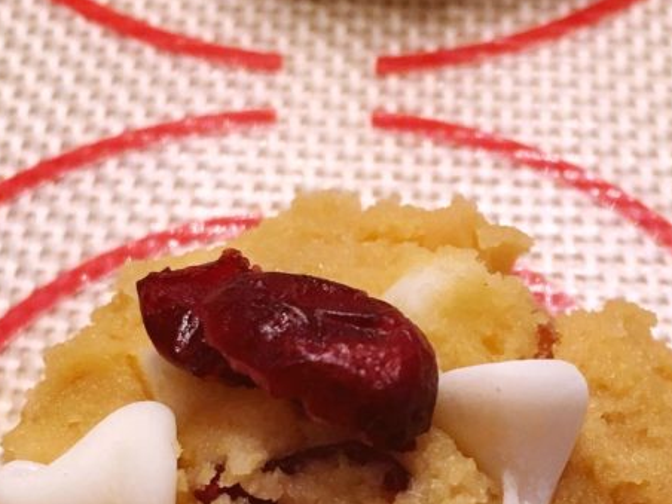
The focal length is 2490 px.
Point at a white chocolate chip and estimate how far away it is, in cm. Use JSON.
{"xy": [98, 488], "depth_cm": 14.0}
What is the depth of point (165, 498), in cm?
14.0
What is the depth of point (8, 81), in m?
0.179
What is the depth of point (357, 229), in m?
0.157
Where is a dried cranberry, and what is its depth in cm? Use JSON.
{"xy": [298, 344], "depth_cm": 13.6}
